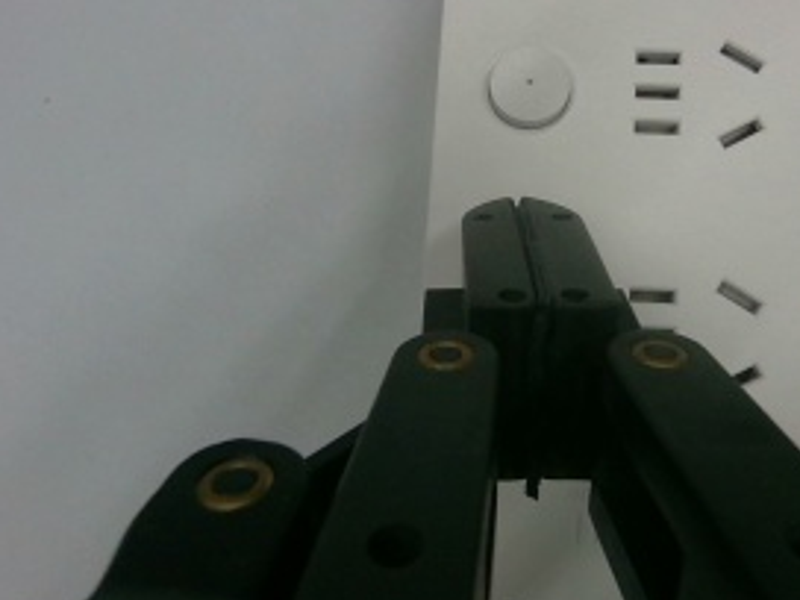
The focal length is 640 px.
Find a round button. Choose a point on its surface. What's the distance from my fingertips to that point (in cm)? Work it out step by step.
Where the fingertips would meet: at (530, 297), depth ≈ 11.2 cm
Round button: at (530, 77), depth ≈ 11.3 cm
Forward = object depth − fingertip depth = 11.3 − 11.2 = 0.1 cm
Right of the fingertips ≈ 0.0 cm
Down from the fingertips ≈ -3.9 cm
Straight-line distance = √(forward² + right² + down²) = √(0.1² + 0.0² + (-3.9)²) = 3.9 cm
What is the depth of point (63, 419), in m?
0.144
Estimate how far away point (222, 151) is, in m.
0.149
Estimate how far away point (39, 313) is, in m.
0.148
